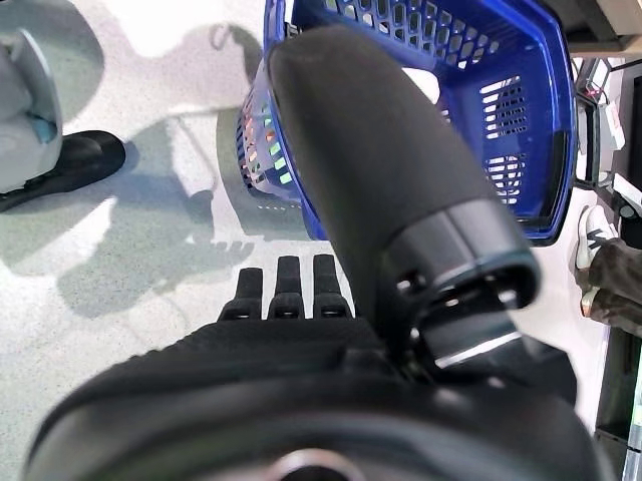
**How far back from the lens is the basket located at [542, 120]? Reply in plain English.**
The camera is 18.1 inches from the basket located at [542, 120].

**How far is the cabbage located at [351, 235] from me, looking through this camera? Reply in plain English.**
No cabbage in view, so I can't say.

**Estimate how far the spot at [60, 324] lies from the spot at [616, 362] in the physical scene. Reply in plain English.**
81.1 inches

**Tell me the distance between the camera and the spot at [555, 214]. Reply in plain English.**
Around 16.5 inches.

